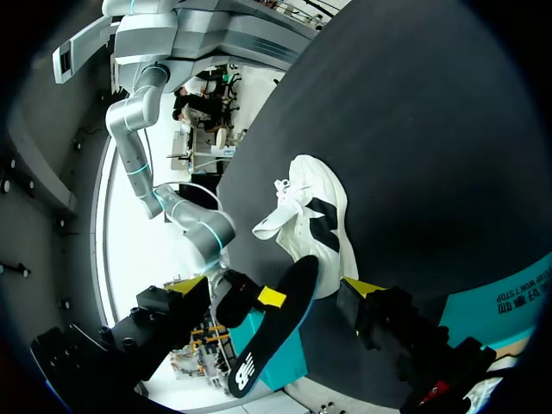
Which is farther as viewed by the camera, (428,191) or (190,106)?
(190,106)

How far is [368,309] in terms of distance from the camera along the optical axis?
0.06 m

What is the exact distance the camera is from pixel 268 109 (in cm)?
56.3

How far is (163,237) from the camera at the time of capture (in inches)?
107.29

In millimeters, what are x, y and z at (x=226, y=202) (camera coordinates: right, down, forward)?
(-270, -52, 1005)

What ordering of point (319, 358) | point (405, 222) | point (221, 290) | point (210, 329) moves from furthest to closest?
point (210, 329)
point (319, 358)
point (221, 290)
point (405, 222)

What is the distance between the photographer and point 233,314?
0.30 m

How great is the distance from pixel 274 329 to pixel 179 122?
4424 mm

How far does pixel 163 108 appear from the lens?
3262mm

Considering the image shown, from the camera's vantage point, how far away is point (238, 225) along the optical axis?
33.15 inches

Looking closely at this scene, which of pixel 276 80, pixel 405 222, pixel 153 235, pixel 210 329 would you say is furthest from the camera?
pixel 153 235

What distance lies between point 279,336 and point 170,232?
3.19 metres

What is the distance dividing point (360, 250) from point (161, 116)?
4.62m

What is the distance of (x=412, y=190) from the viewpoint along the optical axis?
0.22m

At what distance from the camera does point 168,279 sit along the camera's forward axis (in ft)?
8.38

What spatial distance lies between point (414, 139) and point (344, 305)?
0.27 m

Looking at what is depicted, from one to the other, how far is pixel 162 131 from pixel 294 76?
12.927 ft

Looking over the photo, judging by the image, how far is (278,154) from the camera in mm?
525

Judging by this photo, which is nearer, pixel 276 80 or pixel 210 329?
pixel 276 80

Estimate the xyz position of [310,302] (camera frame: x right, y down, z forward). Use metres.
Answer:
(0.049, 0.120, 0.217)

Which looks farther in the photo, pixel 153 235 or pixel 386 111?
pixel 153 235

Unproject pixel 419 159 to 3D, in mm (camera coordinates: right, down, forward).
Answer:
(216, -78, 199)

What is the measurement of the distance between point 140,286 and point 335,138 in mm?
3376
